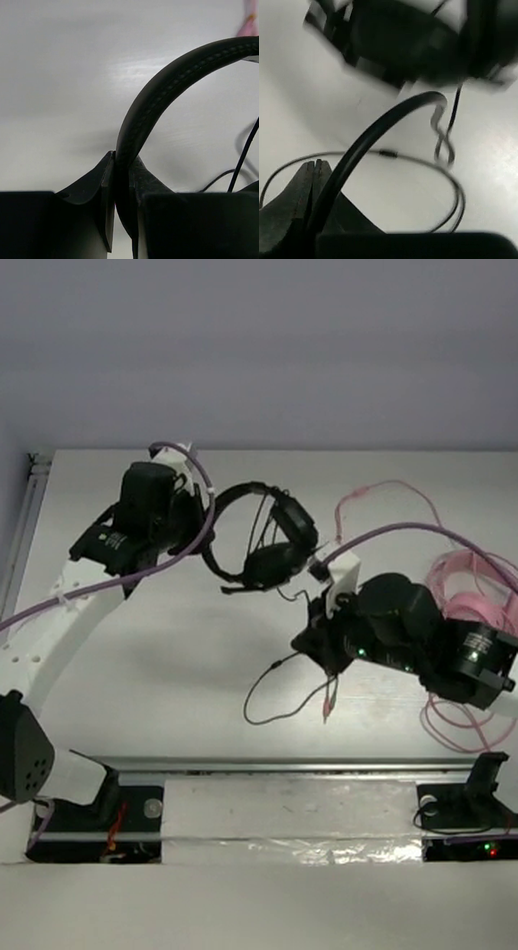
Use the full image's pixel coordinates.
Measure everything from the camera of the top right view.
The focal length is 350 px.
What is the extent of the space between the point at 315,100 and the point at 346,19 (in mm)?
218

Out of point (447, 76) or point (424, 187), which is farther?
point (424, 187)

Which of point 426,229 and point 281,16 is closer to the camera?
point 426,229

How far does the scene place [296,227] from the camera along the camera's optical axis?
3.08 inches

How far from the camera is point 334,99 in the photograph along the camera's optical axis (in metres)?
0.439

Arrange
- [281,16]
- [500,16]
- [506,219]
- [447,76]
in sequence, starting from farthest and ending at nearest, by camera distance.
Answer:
1. [281,16]
2. [506,219]
3. [447,76]
4. [500,16]

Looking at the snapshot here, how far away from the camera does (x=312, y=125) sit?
1.421 ft

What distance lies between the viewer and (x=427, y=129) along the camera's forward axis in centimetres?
42.6

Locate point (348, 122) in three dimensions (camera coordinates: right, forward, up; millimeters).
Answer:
(-49, 432, 9)

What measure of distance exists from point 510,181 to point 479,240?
396 millimetres

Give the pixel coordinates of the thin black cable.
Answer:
(376,134)

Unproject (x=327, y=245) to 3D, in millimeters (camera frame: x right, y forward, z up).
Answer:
(-6, 33, -11)

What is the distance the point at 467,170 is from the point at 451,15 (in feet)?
0.634

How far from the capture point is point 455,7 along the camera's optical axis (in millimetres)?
459

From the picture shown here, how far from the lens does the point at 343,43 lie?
0.244 meters

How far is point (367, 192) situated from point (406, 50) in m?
0.230

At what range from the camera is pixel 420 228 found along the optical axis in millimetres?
402

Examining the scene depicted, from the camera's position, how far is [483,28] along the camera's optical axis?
21.7 centimetres
